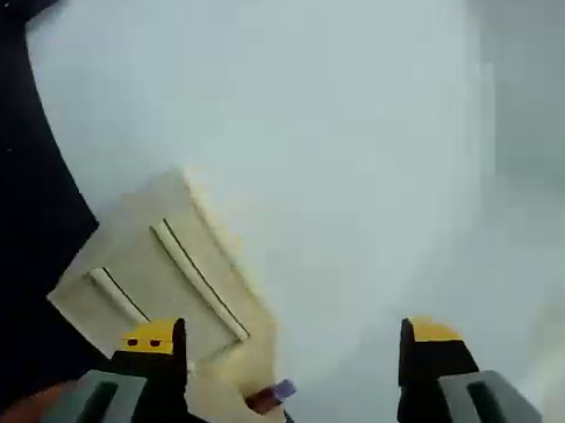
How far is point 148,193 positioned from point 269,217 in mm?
206

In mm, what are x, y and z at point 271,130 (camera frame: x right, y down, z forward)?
(-18, -131, 386)

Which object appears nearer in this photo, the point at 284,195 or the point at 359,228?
the point at 284,195

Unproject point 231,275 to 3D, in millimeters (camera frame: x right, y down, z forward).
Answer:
(-38, 48, 178)

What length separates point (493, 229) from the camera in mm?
762

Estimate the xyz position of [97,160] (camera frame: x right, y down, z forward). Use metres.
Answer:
(-0.262, -0.071, 0.270)

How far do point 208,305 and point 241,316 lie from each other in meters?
0.031

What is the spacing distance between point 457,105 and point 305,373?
3.184 feet

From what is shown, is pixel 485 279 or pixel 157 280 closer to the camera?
pixel 157 280

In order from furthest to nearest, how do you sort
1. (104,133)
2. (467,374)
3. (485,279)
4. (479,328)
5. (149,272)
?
(485,279) → (479,328) → (104,133) → (149,272) → (467,374)

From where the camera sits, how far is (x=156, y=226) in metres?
0.144

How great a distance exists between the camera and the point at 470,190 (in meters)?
0.742

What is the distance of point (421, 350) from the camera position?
7.1 cm

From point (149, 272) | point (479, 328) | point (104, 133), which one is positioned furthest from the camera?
point (479, 328)

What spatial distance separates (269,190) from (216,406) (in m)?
0.332

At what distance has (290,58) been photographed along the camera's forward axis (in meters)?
0.364

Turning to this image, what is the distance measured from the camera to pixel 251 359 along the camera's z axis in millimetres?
346

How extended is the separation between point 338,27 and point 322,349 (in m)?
0.798

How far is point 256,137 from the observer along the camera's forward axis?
378 mm

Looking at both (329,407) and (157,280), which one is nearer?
(157,280)

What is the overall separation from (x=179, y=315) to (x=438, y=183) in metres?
0.780

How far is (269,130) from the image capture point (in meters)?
0.385

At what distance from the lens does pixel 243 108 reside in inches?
13.97
